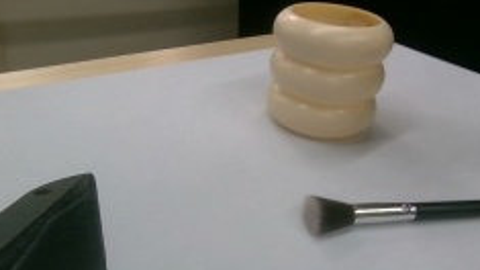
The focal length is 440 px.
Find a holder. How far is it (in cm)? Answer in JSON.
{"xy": [327, 68], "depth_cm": 35.4}
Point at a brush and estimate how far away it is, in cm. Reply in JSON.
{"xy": [397, 215], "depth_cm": 29.3}
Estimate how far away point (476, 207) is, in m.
0.308
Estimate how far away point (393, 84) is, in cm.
52.5
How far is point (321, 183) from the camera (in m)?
0.331
